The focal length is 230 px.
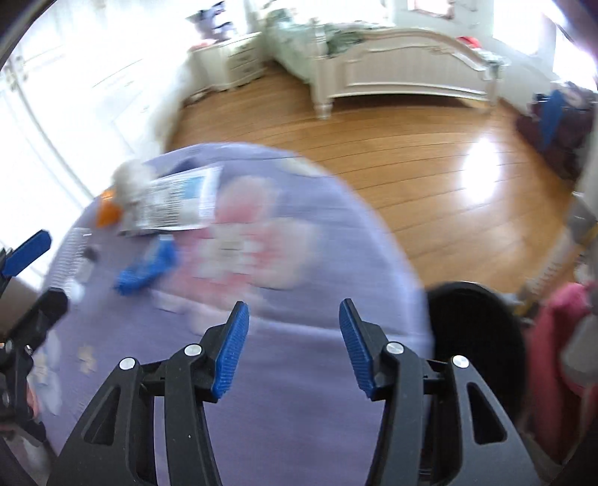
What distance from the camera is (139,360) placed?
15.4 cm

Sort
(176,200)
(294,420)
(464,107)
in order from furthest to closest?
(464,107)
(176,200)
(294,420)

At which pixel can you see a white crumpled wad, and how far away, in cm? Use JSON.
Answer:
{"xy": [131, 176], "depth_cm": 21.2}

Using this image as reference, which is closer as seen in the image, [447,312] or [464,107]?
[447,312]

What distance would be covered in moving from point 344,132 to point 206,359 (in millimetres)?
1344

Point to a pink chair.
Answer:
(553,355)

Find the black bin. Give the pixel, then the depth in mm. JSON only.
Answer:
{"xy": [475, 337], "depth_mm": 260}

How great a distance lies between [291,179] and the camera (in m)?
0.222

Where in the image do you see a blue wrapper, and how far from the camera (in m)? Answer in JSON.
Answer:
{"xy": [146, 265], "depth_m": 0.179}

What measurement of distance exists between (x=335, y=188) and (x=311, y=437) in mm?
202

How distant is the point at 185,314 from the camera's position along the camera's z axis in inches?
6.74

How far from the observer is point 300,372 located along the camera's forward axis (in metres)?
0.134

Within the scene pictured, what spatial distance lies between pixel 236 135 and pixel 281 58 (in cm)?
121.8

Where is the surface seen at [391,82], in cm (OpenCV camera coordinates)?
(64.6, -109.7, 111.7)

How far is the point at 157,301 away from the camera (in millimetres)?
181

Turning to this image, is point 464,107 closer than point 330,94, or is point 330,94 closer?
point 330,94

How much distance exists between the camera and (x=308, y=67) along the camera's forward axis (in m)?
1.090

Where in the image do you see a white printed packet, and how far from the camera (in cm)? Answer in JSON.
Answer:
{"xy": [179, 202], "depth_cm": 21.5}

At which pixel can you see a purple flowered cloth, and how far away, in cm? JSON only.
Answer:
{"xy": [299, 404], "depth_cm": 12.3}

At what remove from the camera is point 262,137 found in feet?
4.072

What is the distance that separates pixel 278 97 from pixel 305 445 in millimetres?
2015

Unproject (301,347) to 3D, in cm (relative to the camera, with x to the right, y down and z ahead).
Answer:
(0.5, 6.5, 14.3)

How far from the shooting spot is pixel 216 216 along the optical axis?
0.218 meters
